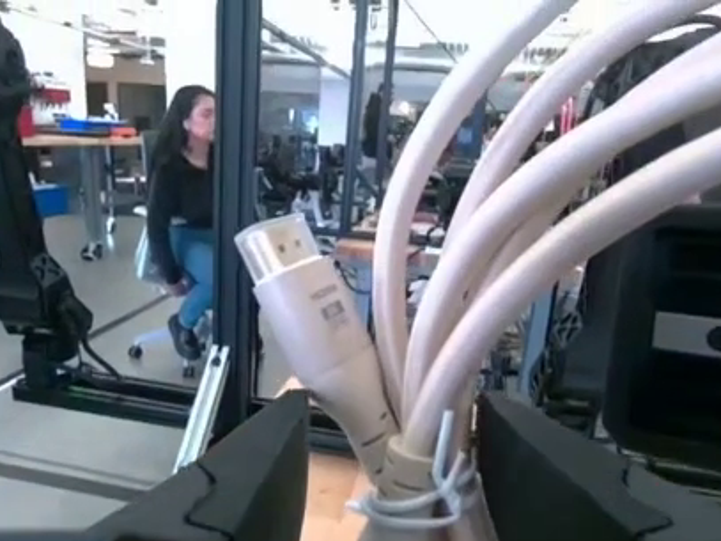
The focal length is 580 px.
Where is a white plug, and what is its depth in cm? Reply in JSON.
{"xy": [303, 293], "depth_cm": 10.6}
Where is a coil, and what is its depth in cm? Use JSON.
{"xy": [401, 479], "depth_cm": 10.3}
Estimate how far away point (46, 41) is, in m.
4.279
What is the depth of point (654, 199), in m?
0.079
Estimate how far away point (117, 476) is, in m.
1.956
